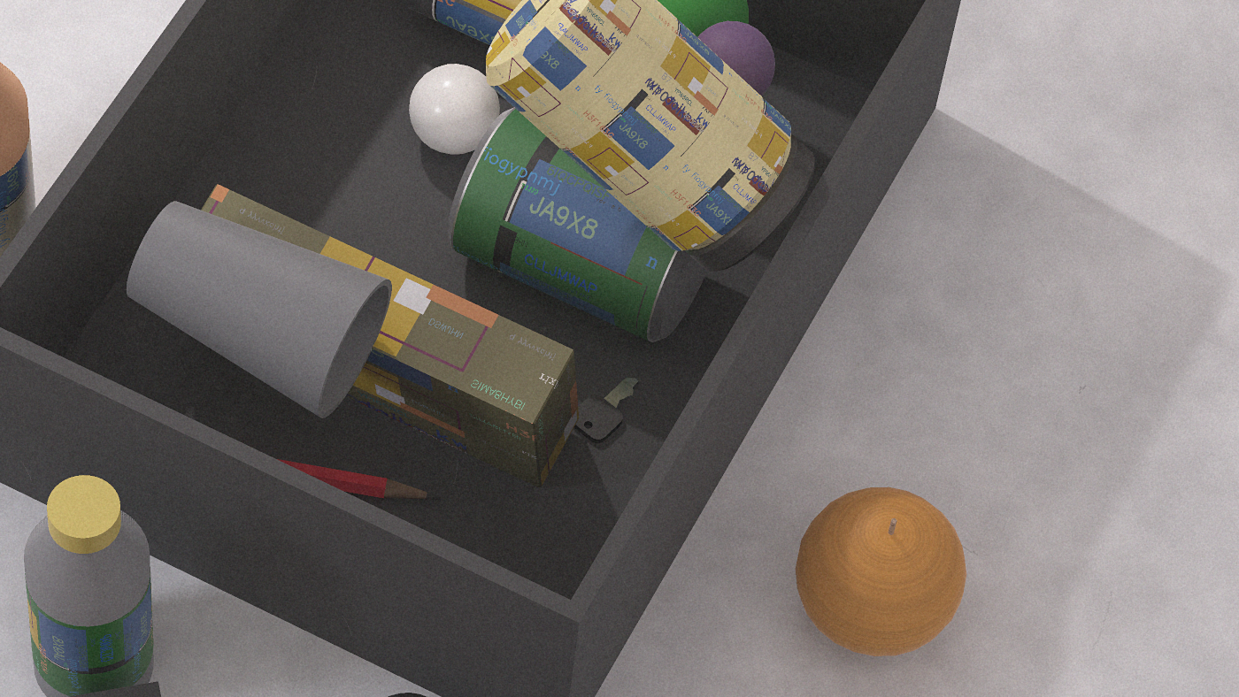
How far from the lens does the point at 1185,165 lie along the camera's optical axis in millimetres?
2027

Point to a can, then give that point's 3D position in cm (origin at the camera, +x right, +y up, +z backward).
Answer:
(566, 233), at (-2.4, 5.2, -189.9)

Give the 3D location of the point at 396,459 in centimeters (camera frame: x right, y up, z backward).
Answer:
(-10.1, -5.0, -190.2)

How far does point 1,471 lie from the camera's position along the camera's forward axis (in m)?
1.874

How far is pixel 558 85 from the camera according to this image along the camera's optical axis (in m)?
1.805

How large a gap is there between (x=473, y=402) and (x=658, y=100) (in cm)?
15.6

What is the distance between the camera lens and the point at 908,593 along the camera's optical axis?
71.59 inches

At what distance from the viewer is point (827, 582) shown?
182.6 cm

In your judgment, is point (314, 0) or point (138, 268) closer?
point (138, 268)

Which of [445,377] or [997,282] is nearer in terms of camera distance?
[445,377]

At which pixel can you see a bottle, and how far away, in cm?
(88,593), 174.1 cm

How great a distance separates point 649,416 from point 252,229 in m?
0.220

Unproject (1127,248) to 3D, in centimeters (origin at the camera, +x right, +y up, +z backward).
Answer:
(24.2, 4.8, -199.9)

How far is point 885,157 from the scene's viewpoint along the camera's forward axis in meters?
1.954

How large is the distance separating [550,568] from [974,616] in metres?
0.192

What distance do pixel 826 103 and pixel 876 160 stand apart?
0.100 m

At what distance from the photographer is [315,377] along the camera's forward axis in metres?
1.781

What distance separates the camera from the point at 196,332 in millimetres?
1804
